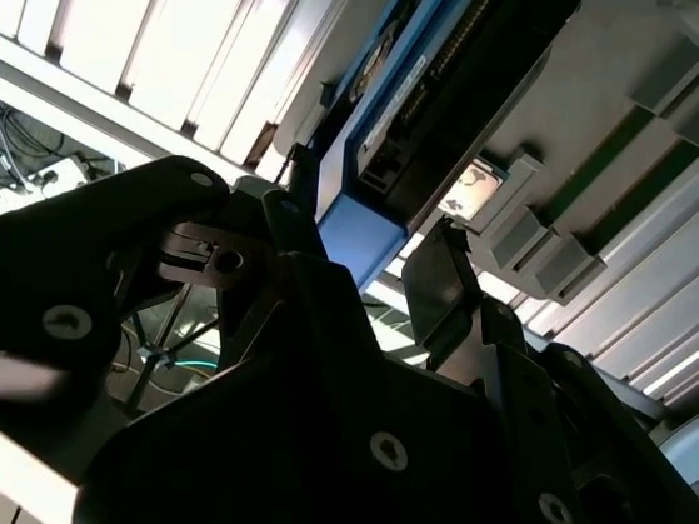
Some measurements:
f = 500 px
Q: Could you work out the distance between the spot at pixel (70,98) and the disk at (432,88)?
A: 9.4 inches
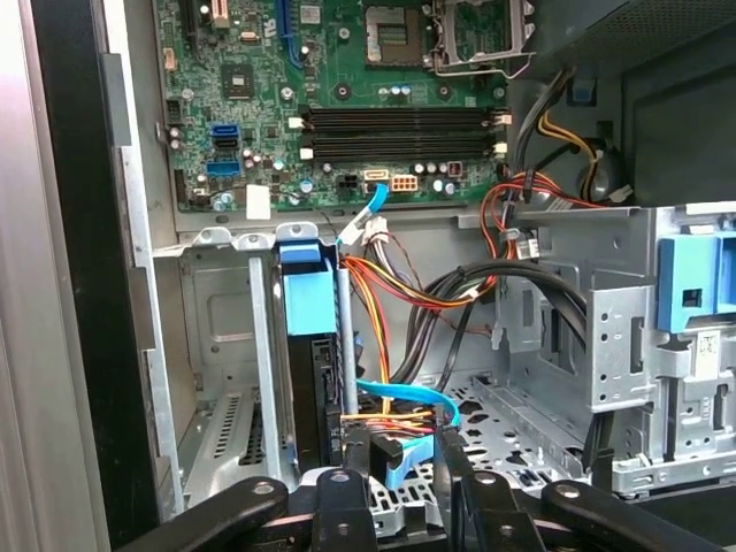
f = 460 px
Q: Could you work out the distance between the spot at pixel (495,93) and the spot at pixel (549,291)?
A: 6.5 inches
